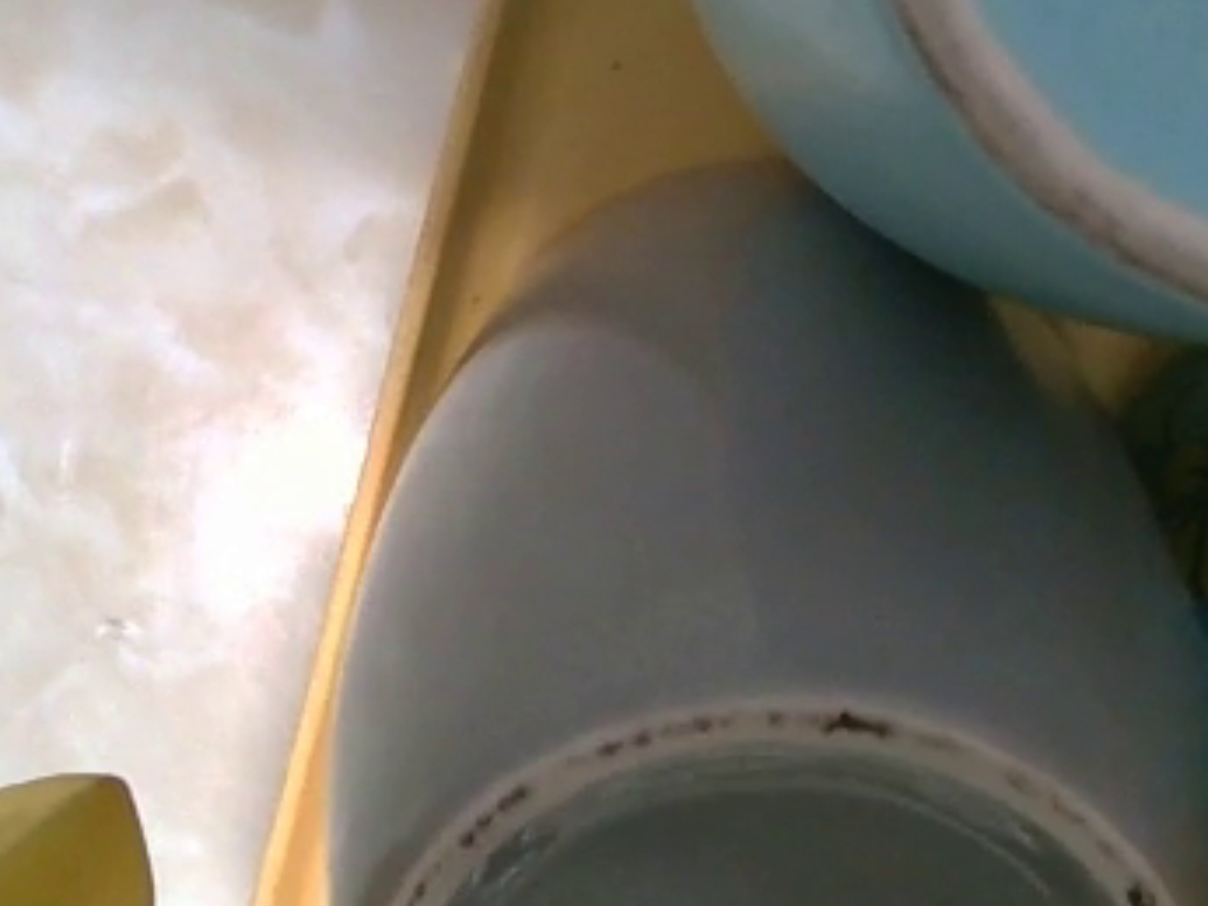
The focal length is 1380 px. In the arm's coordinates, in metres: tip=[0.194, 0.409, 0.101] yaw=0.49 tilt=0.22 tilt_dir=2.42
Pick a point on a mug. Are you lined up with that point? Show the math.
Mug: at (782, 799)
Spot straight below the gripper: (717, 842)
Gap right in the image ≈ 0.005 m
Gap up in the image ≈ 0.013 m
Image right, in the arm's axes = (cos(yaw), sin(yaw)) = (cos(0.49), sin(0.49)) = (0.882, 0.471)
Image up, in the arm's axes = (-sin(yaw), cos(yaw)) = (-0.471, 0.882)
Move = gap right · image right + gap up · image up = 0.005 · (0.882, 0.471) + 0.013 · (-0.471, 0.882) = (-0.002, 0.014) m
New position = tip + move = (0.194, 0.409) + (-0.002, 0.014) = (0.192, 0.423) m
Length of the move = √((-0.002)² + 0.014²) = 0.014 m
Lined up (within 0.02 m)? 0.014 < 0.02, so yes
